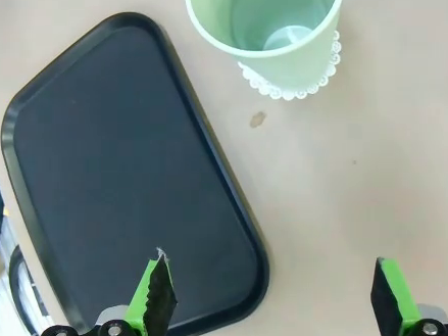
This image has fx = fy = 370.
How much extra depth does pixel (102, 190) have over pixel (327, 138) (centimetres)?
6.5
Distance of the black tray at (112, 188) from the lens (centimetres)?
38.1
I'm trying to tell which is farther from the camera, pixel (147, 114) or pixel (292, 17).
pixel (147, 114)
